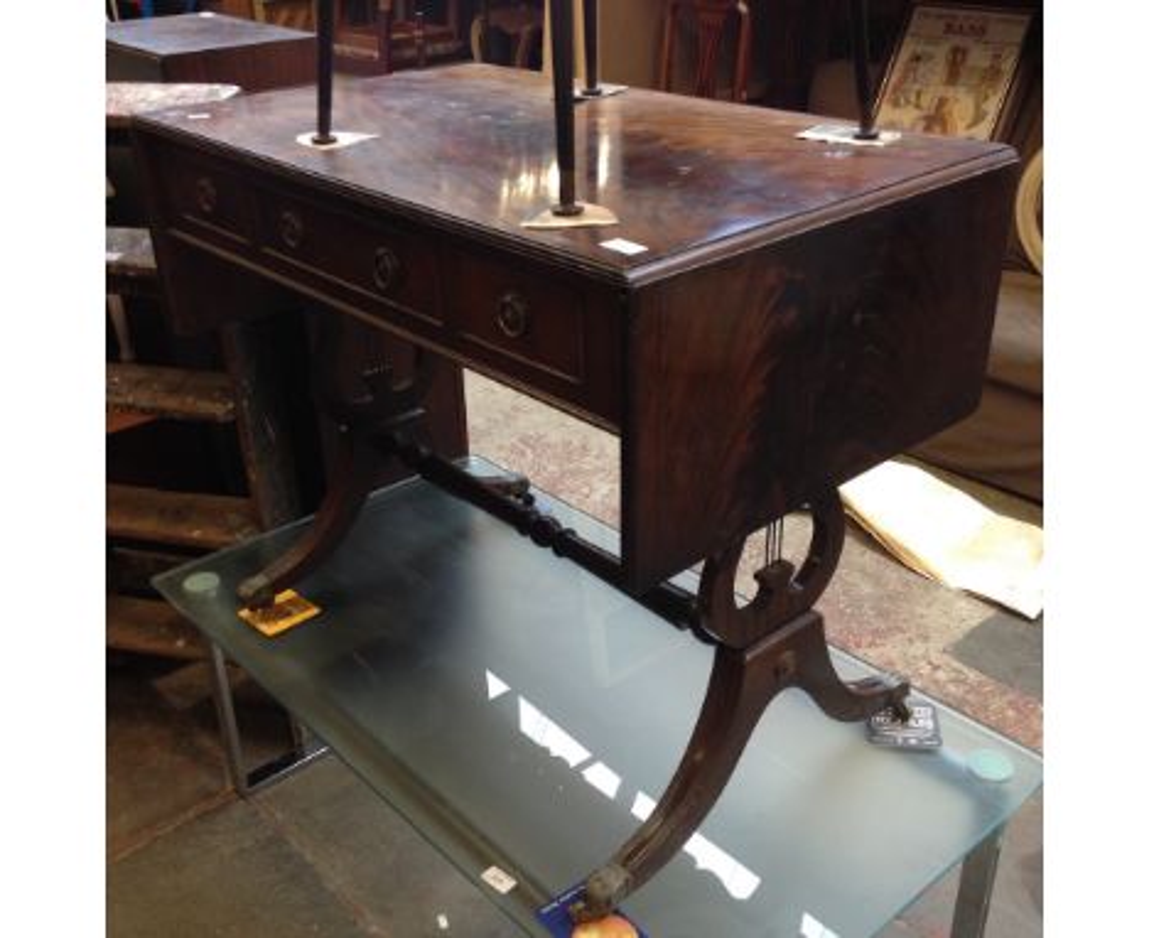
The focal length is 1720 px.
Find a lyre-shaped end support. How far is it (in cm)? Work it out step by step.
Location: (745, 693)
Opposite edges: (592, 919), (843, 516)
Apparent span = sqrt((843 - 592)^2 + (919 - 516)^2) = 475 px
Physical span ≈ 56.3 cm
Depth = focal length * physical span / apparent span = 1720 * 56.3 / 475 = 203.9 cm
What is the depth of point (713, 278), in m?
1.687
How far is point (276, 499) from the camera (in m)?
2.757
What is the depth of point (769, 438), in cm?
181.2
